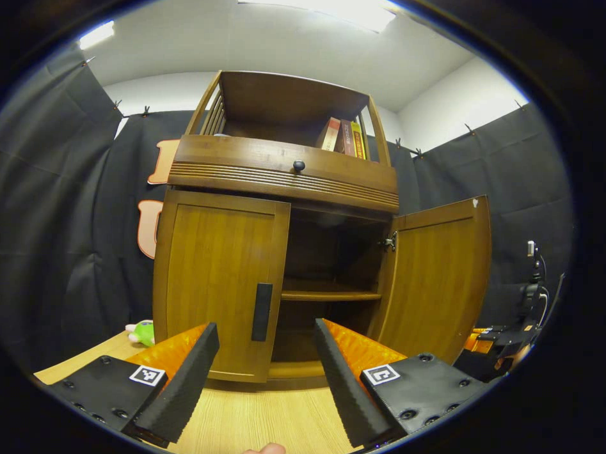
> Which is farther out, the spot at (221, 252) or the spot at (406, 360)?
The spot at (221, 252).
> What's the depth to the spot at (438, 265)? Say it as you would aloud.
Thirteen inches.
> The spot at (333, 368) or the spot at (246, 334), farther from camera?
The spot at (246, 334).
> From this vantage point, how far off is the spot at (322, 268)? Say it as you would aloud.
Thirty-two inches.
